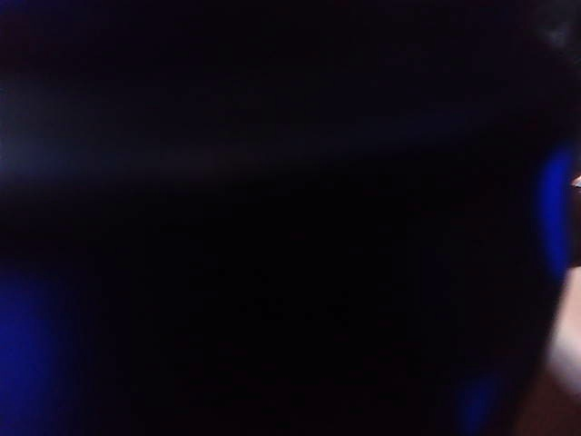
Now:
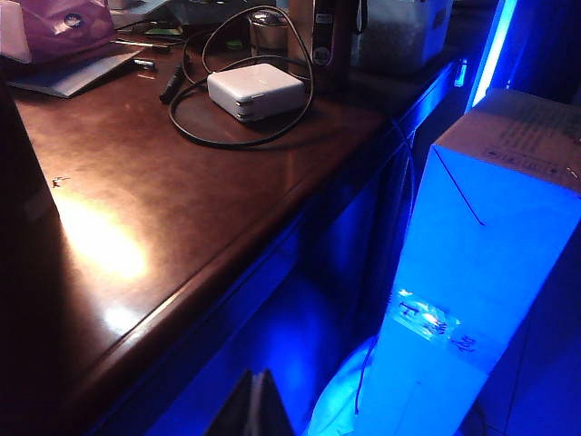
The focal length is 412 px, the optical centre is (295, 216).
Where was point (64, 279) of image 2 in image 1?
out of view
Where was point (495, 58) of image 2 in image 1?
out of view
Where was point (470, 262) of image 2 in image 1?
out of view
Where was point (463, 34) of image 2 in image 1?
out of view
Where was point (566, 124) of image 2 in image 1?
out of view
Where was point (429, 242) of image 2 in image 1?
out of view
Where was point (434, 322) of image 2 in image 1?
out of view
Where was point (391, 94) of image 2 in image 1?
out of view
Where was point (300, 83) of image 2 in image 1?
out of view
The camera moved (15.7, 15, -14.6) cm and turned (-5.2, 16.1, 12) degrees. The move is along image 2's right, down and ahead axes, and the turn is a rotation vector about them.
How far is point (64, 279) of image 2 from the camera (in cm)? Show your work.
In image 1: out of view, so can't triangulate
Depth by eye ≈ 24.4 cm
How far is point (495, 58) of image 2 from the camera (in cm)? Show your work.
In image 1: out of view, so can't triangulate
Depth by eye ≈ 60.4 cm
